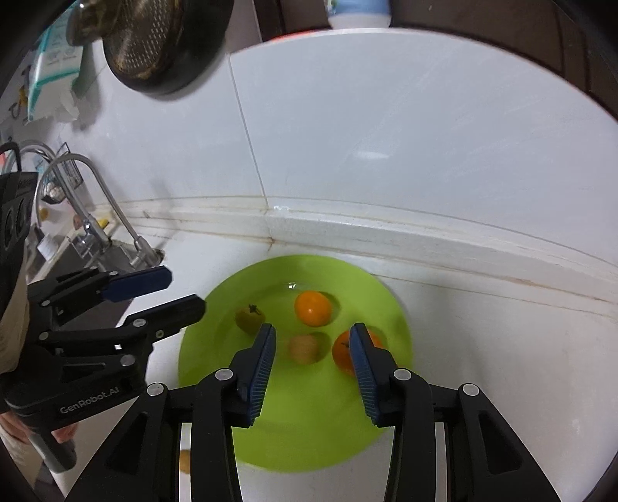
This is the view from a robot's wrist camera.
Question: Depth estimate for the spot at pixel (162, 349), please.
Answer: about 22.8 centimetres

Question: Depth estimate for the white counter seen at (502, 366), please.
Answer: about 16.2 centimetres

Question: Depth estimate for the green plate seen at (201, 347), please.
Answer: about 21.0 centimetres

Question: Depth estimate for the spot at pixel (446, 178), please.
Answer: about 19.3 centimetres

